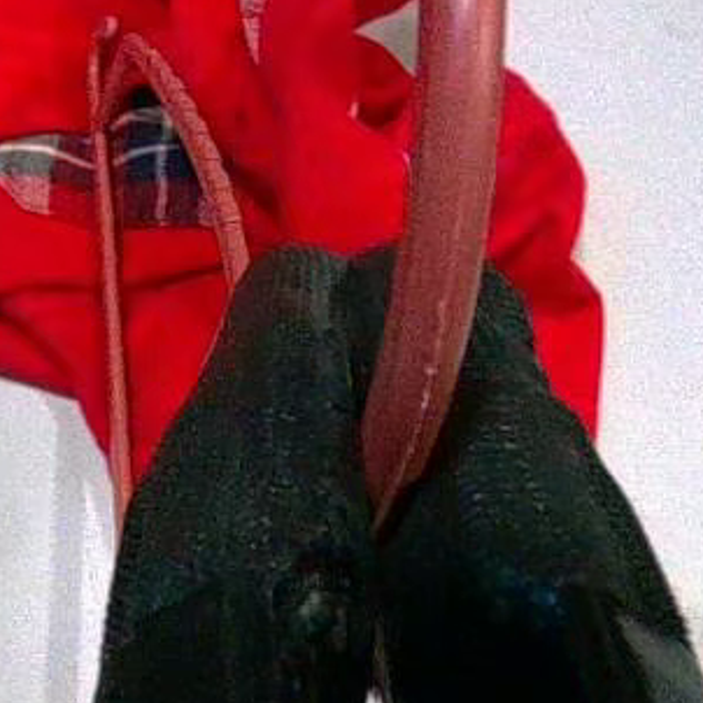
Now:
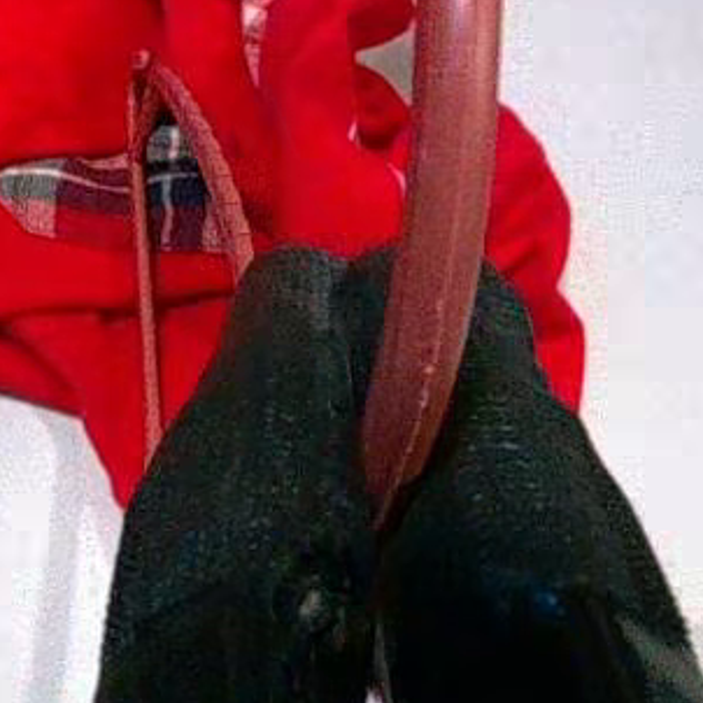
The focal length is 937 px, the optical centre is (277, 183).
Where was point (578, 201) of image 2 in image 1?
[594, 169]
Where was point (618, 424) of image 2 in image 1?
[641, 398]
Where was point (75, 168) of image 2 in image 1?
[70, 146]
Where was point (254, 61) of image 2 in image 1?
[253, 36]
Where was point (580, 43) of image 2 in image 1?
[598, 16]
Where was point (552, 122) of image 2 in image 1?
[570, 96]
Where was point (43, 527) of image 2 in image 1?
[39, 510]
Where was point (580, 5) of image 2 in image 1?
out of view
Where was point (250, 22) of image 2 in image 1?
out of view
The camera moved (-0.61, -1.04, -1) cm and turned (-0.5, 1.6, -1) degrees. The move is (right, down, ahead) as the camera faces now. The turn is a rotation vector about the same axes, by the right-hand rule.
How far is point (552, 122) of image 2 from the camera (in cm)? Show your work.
Same point in image 1: (570, 96)
Lens distortion: small
Corrected for the turn = (570, 96) rotated by (0.5, -1.6, 1) degrees = (543, 93)
Disparity in y = 93 - 122 = -29 px
Pixels from centre = 93 - 183 = -90 px
Depth = (focal length * move down - pixels from centre * move ahead) / disparity = (937 * (-1.04) - (-90) * (-1)) / (-29) = (-974.48 - 90) / (-29) = -1064.48 / (-29) = 36.7 cm
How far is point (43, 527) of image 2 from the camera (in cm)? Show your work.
Same point in image 1: (39, 510)
Lens distortion: small
Corrected for the turn = (39, 510) rotated by (0.5, -1.6, 1) degrees = (6, 499)
Disparity in x = 6 - 43 = -37 px
Pixels from centre = 6 - 277 = -271 px
Depth = (focal length * move right - pixels from centre * move ahead) / disparity = (937 * (-0.61) - (-271) * (-1)) / (-37) = (-571.57 - 271) / (-37) = -842.57 / (-37) = 22.8 cm
